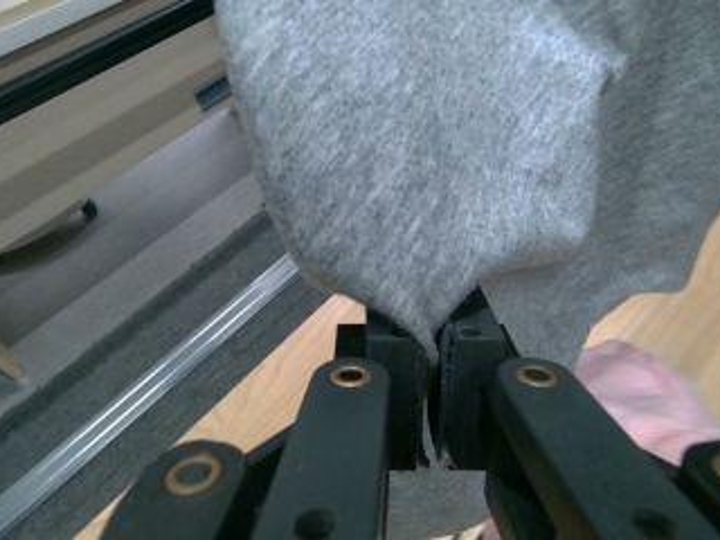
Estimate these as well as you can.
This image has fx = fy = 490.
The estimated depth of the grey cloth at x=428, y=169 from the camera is 3.5 inches.
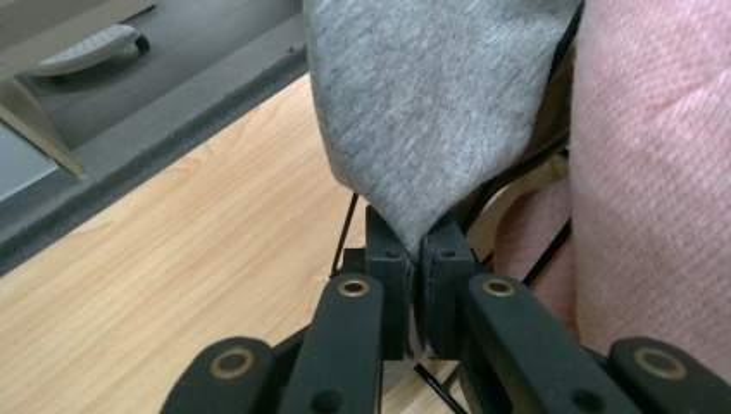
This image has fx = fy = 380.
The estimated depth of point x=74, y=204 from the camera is 43.1 inches.
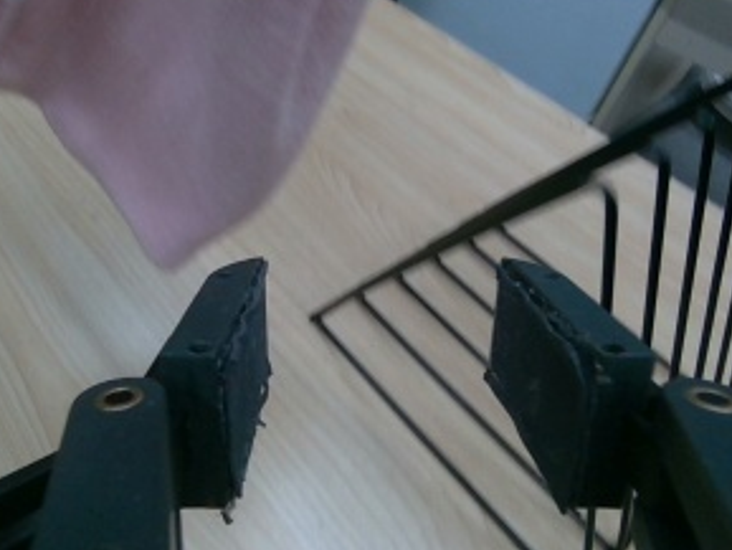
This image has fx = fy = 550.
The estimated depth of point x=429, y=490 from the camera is 10.7 inches.
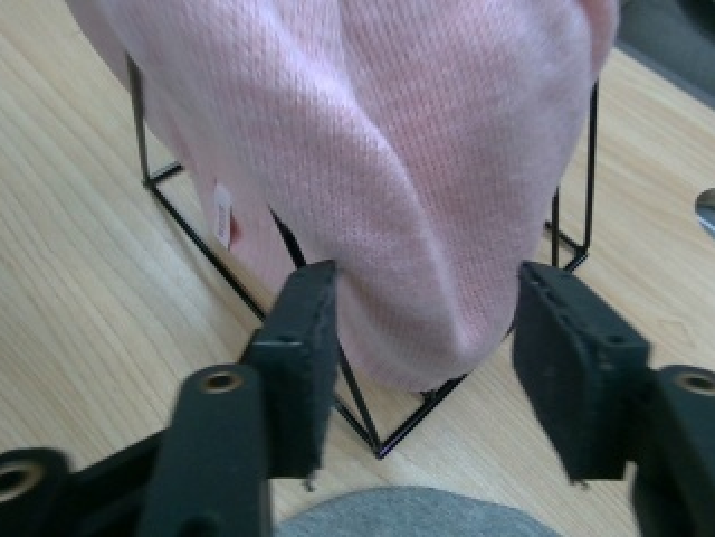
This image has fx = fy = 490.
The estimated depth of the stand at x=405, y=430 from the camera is 8.4 inches.
